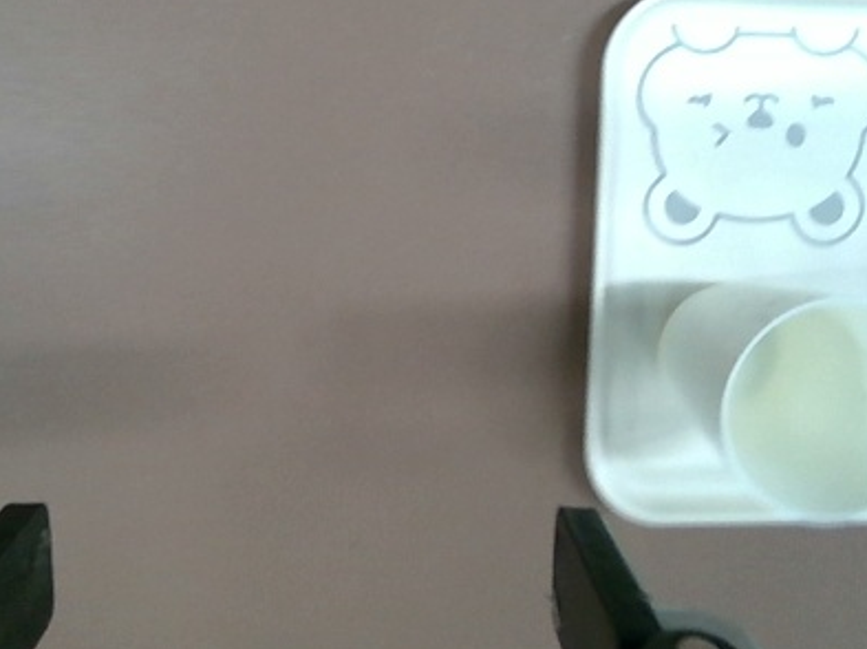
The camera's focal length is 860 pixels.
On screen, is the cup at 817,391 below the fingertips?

No.

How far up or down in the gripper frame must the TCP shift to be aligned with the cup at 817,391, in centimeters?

The TCP, moving up or down in the gripper's frame to center on the cup at 817,391, needs to go 2.1cm down.

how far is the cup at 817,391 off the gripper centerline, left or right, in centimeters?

Roughly 20.0cm to the right for the cup at 817,391.

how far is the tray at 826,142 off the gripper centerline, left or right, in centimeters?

Roughly 20.6cm to the right for the tray at 826,142.

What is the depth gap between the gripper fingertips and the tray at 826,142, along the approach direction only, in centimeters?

Roughly 19.7cm ahead of the tips.

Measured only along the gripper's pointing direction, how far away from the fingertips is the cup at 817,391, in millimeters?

That'd be 185mm.

